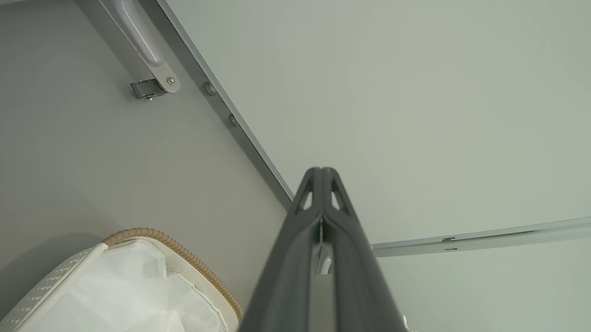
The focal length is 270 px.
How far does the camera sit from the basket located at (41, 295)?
Roughly 267 millimetres.
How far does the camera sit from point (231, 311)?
Roughly 453 millimetres.
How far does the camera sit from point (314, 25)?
Roughly 504 millimetres.
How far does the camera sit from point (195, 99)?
Roughly 676 millimetres.
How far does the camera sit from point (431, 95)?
Roughly 528 millimetres.
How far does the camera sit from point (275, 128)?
Roughly 683 millimetres.
